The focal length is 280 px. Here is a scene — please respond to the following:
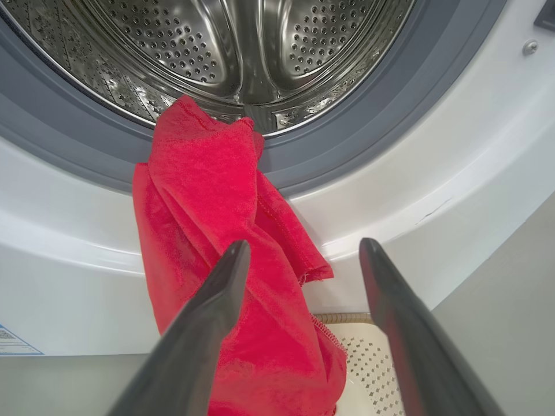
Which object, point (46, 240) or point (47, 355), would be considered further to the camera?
point (47, 355)

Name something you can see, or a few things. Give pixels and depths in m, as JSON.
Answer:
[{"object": "steel drum", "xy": [222, 45], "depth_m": 0.433}]

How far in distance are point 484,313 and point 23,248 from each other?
0.673 m

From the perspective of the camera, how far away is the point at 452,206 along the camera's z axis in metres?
0.215

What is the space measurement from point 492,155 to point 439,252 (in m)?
0.111

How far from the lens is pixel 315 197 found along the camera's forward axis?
0.742 feet

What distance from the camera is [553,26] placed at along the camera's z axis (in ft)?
0.440

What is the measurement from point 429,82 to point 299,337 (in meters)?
0.178

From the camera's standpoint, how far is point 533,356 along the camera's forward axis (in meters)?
0.451

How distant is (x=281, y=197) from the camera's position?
8.23 inches

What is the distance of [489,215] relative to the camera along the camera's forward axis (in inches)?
8.92

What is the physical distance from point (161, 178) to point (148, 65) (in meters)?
0.345

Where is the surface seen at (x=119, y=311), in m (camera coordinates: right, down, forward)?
(-0.160, 0.105, 0.301)

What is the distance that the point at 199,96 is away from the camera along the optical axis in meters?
0.473

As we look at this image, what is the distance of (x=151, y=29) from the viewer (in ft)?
1.349

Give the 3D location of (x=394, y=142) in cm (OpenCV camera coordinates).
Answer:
(8.2, -4.6, 19.0)

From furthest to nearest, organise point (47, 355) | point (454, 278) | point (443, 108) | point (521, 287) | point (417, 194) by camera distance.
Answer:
point (521, 287) > point (47, 355) > point (454, 278) > point (417, 194) > point (443, 108)

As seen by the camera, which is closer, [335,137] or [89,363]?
[335,137]
